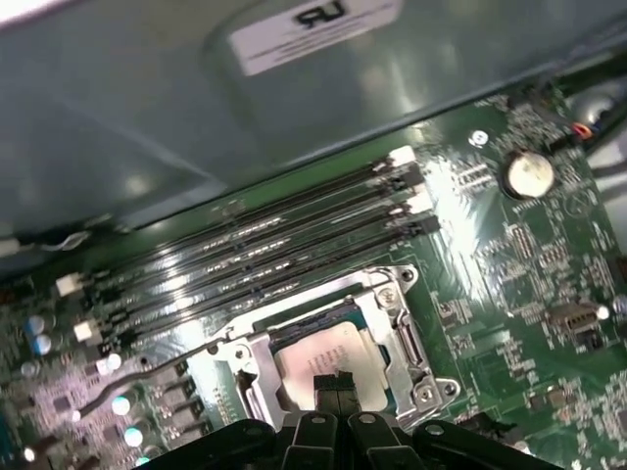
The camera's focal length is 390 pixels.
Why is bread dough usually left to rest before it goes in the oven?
Resting gives the yeast time to make gas, so the dough rises.
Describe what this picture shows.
A black gripper reaches toward a processor on a green computer motherboard, with memory slots beside it and a grey metal panel above.
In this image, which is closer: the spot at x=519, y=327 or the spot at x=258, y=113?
the spot at x=258, y=113
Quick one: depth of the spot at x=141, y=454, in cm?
17.7 centimetres
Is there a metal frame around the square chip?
Yes, a metal frame surrounds the chip.
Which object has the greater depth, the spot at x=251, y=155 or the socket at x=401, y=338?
the socket at x=401, y=338
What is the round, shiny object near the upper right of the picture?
It is a coin cell battery.
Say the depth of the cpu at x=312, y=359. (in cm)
16.8 centimetres
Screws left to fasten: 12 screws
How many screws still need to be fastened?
12 screws
